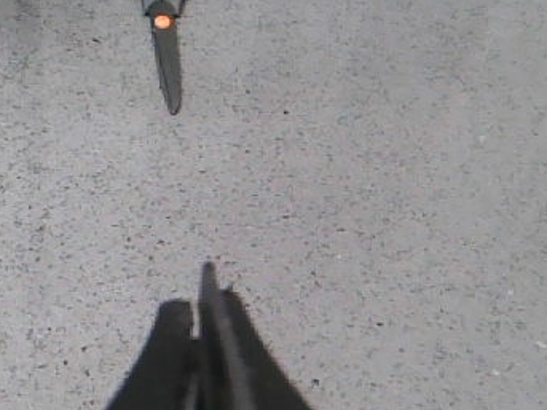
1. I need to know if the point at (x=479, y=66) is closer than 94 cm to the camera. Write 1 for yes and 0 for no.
1
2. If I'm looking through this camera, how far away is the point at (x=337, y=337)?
35.4 cm.
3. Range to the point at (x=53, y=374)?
31.5 cm.
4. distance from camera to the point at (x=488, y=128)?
47.5 cm.
